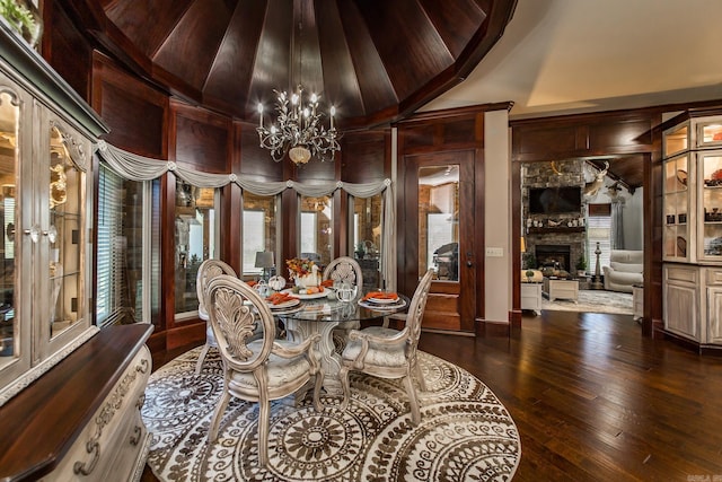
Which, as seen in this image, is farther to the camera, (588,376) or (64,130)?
(588,376)

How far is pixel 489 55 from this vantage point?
2.92m

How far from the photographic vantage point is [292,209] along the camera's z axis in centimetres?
457

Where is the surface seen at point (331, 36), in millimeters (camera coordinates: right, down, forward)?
(-358, -2446, 3543)

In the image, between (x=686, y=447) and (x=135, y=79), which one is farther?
(x=135, y=79)

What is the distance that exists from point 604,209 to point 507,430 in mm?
9275

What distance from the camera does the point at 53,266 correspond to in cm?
134

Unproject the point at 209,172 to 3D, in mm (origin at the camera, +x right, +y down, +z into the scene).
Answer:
(-1996, -905, 3891)

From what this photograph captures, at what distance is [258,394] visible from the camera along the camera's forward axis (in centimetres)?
182

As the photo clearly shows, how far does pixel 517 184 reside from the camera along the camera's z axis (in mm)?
4438

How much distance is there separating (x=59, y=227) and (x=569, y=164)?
9.76 meters

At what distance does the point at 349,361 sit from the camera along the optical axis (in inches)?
86.9

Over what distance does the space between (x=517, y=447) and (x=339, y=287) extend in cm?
170

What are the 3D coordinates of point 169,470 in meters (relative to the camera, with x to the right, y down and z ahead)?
(-1.08, 1.29, 1.67)

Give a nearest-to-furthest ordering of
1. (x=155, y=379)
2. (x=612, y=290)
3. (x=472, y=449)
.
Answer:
(x=472, y=449), (x=155, y=379), (x=612, y=290)

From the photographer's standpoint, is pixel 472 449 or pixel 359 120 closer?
pixel 472 449

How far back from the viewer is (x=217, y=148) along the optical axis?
3.98 meters

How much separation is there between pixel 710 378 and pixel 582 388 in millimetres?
1364

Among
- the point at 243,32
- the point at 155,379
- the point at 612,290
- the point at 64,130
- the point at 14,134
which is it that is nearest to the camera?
the point at 14,134

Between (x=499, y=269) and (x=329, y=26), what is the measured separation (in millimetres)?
3661

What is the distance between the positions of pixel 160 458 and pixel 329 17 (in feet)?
13.8

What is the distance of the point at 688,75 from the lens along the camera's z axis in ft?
10.4

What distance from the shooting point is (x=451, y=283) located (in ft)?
13.6
